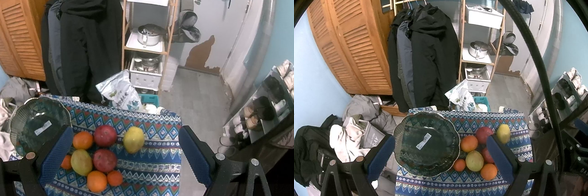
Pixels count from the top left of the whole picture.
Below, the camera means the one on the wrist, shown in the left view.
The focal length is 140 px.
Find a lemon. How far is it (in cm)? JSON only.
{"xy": [133, 142], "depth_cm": 38.3}
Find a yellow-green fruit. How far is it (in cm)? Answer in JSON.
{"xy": [81, 162], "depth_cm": 33.2}
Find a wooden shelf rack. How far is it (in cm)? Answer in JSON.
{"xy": [145, 50], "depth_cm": 86.9}
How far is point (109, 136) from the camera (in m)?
0.39
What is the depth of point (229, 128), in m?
1.13
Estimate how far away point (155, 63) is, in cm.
101.3
